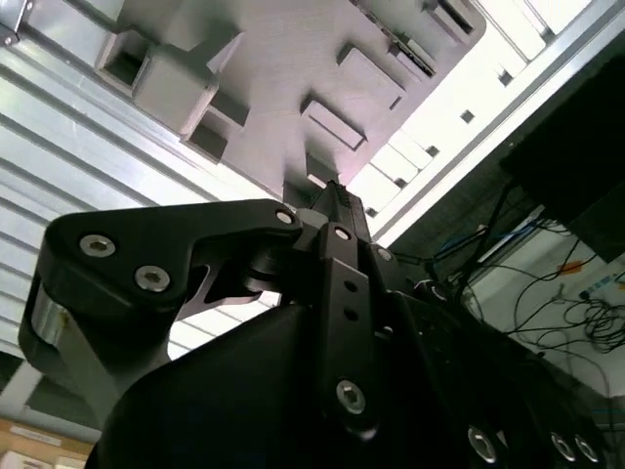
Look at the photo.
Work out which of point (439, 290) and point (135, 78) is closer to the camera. point (439, 290)
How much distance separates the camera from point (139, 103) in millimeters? 170 mm
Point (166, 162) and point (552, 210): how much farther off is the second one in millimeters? 689 mm
